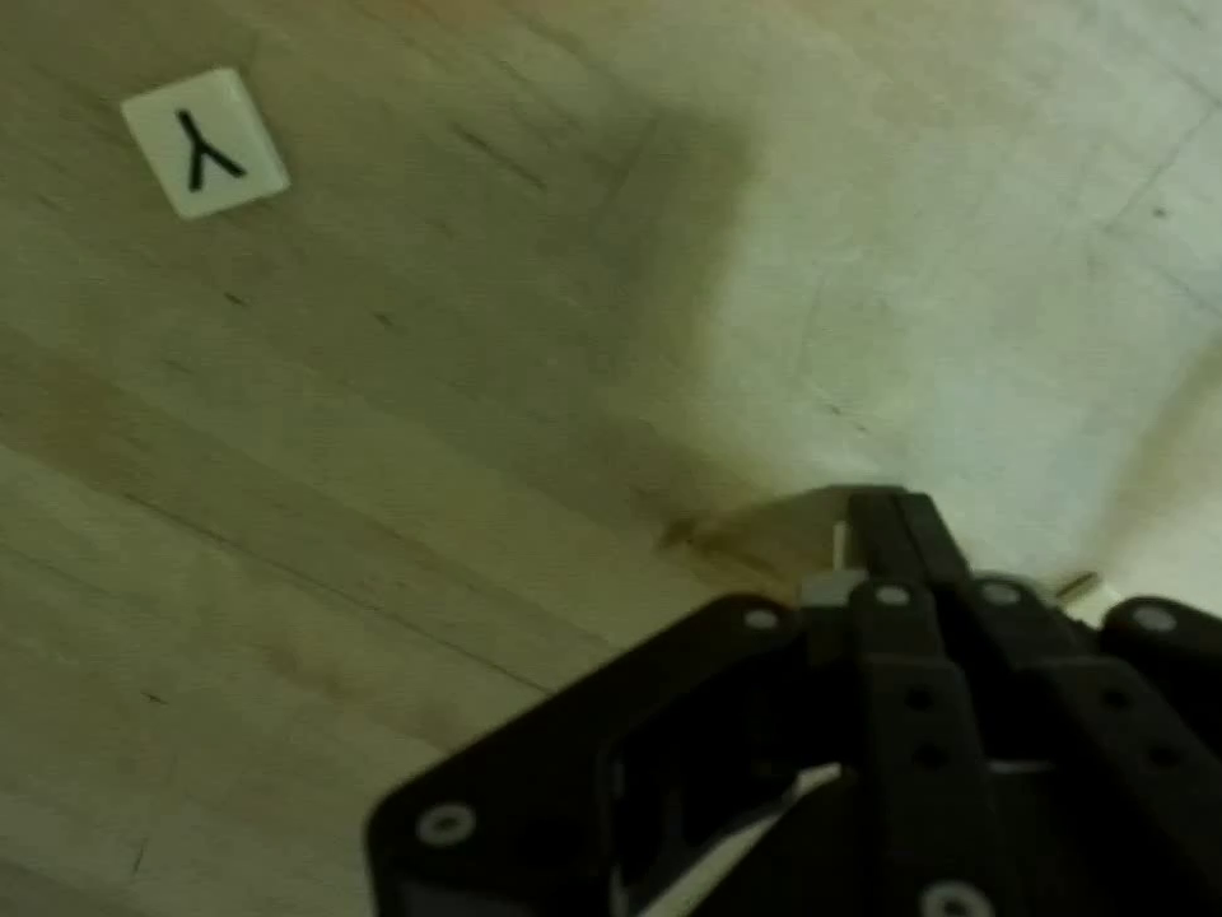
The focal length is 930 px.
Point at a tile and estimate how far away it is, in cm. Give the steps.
Position in the image: (192, 119)
Endpoints: (153, 171), (260, 118)
Size in the image = sqrt((260 - 153)^2 + (171 - 118)^2) = 119 px
True size: about 1.9 cm
Distance from the camera = focal length * true size / size in the image = 930 * 1.9 / 119 = 14.8 cm
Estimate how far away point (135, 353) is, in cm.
16.5
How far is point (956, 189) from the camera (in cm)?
14.7
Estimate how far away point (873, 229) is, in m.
0.150
